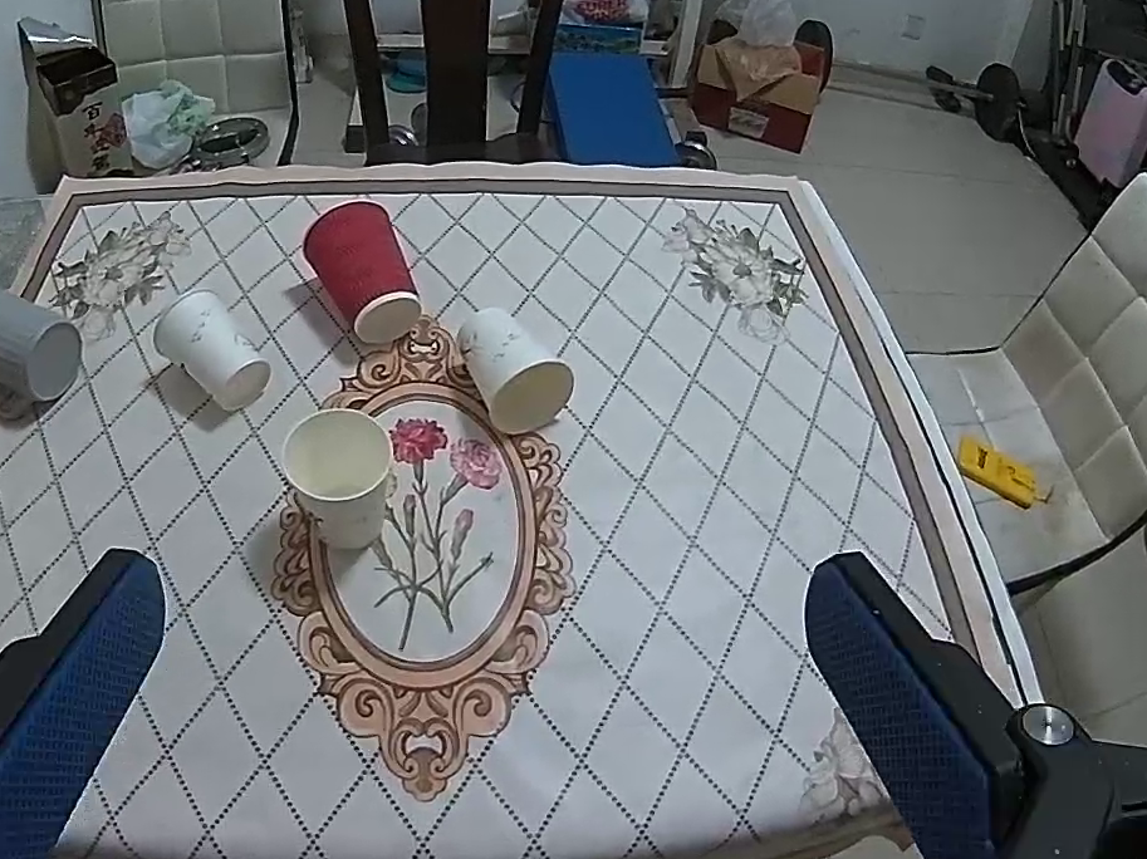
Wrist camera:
versus the grey cup at (19,344), the dark wooden chair at (451,21) in camera depth: farther
If the robot picked up the white padded chair at (1141,348), it would carry it to the cream paper cup at (342,477) by moving it to the left in the frame.
toward the cream paper cup at (342,477), the camera-relative depth direction for the dark wooden chair at (451,21): closer
the depth move for the white padded chair at (1141,348) to reach the cream paper cup at (342,477), relative to the camera, is closer
Vertical direction in the photo, the cream paper cup at (342,477) to the grey cup at (19,344): up.
In the frame, the grey cup at (19,344) relative to the dark wooden chair at (451,21) is on the left.
The side of the image the white padded chair at (1141,348) must move toward to reach the red cup at (362,273) is the left.
